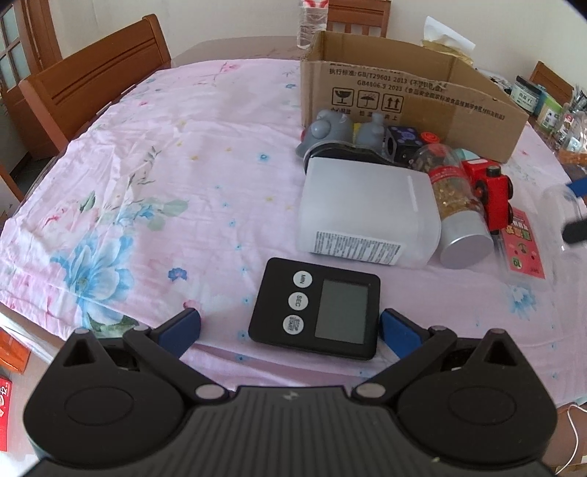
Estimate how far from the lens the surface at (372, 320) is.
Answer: ~14.0 centimetres.
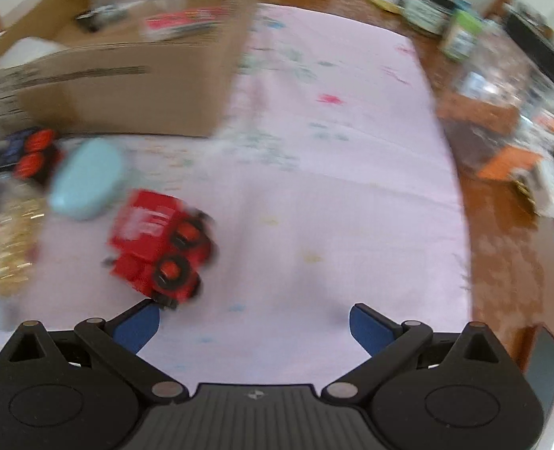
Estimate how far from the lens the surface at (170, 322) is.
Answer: ~14.3 centimetres.
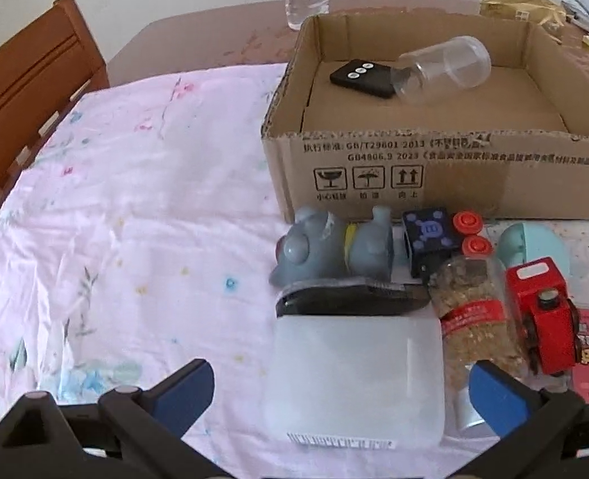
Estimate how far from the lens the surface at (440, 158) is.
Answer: ~23.8 centimetres.
